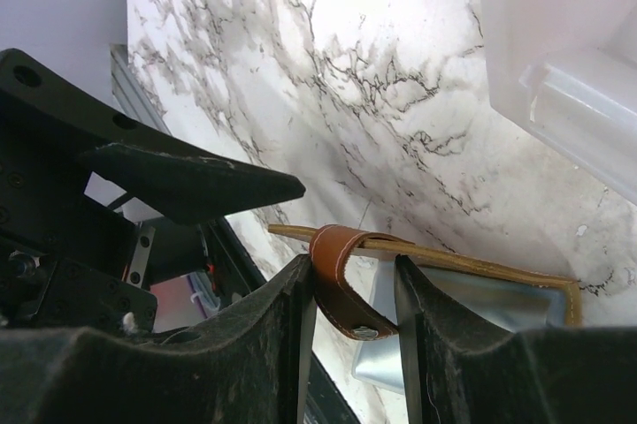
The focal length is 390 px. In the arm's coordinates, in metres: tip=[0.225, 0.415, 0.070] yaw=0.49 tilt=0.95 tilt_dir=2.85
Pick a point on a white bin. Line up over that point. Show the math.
White bin: pixel (615, 71)
Spot straight below the gripper: (437, 231)
Gap right in the image ≈ 0.071 m
Gap up in the image ≈ 0.067 m
Image right, in the arm's axes = (cos(yaw), sin(yaw)) = (cos(0.49), sin(0.49)) = (0.882, 0.471)
Image up, in the arm's axes = (-sin(yaw), cos(yaw)) = (-0.471, 0.882)
Move = gap right · image right + gap up · image up = 0.071 · (0.882, 0.471) + 0.067 · (-0.471, 0.882) = (0.031, 0.093) m
Target = tip + move = (0.225, 0.415) + (0.031, 0.093) = (0.256, 0.508) m
Length of the move = √(0.031² + 0.093²) = 0.098 m
Lined up before the move (within 0.02 m)? 0.098 ≥ 0.02, so no
